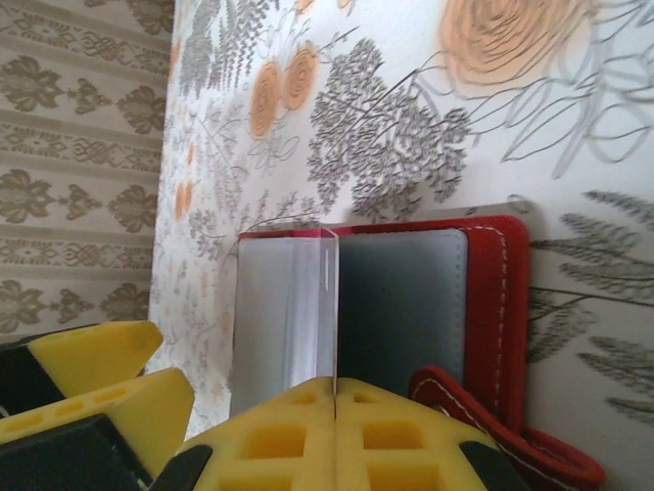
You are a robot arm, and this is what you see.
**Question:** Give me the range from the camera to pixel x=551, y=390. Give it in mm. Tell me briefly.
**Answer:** Pixel x=551, y=390 sits 74 millimeters from the camera.

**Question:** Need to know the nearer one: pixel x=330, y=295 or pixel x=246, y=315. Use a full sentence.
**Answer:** Checking pixel x=330, y=295 against pixel x=246, y=315, the one with less depth is pixel x=330, y=295.

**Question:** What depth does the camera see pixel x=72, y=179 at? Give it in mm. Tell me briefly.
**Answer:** The photo places pixel x=72, y=179 at a depth of 531 millimeters.

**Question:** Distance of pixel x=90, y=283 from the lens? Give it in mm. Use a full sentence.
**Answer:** The estimated depth of pixel x=90, y=283 from the camera is 552 millimeters.

